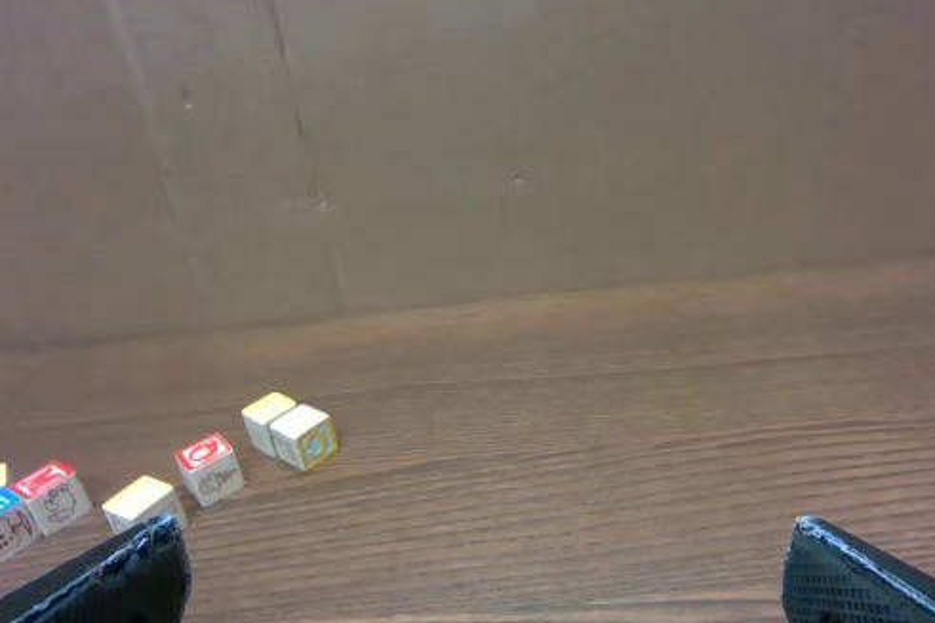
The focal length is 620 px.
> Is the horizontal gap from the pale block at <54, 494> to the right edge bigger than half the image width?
yes
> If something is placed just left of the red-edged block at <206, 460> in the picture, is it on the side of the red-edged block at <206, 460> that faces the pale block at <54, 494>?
yes
